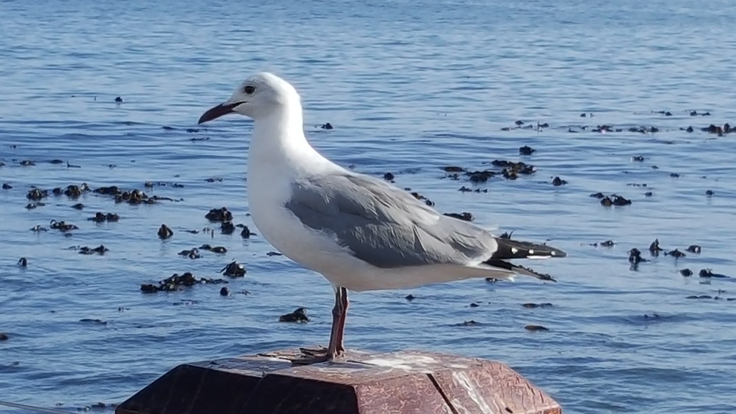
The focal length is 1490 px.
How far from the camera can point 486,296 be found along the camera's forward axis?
1232cm

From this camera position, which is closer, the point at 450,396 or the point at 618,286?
the point at 450,396

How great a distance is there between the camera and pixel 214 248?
13.6 m

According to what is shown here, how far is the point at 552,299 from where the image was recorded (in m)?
12.1

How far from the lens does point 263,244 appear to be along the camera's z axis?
13.9m

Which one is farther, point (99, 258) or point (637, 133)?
point (637, 133)

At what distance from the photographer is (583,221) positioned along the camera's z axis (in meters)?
15.4

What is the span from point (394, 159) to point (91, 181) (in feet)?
13.8

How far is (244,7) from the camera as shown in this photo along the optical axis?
70469mm

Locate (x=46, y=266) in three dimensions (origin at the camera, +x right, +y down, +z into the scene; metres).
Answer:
(-2.79, 0.52, 12.93)

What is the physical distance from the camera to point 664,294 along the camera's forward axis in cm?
1249

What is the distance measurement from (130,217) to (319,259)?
443 inches

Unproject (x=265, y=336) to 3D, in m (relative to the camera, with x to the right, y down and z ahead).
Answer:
(-0.73, 0.93, 10.68)

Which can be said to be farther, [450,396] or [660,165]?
[660,165]

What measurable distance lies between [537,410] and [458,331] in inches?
330

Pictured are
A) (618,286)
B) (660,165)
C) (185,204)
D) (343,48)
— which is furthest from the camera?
(343,48)

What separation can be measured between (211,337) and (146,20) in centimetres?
4771

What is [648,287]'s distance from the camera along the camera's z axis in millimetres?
12678

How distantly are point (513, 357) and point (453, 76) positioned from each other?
23.9m

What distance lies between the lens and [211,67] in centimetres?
3607

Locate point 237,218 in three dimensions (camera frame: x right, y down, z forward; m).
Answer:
(-1.33, 0.12, 15.18)

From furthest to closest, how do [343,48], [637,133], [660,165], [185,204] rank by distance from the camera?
[343,48]
[637,133]
[660,165]
[185,204]

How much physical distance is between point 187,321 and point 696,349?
3.77 metres
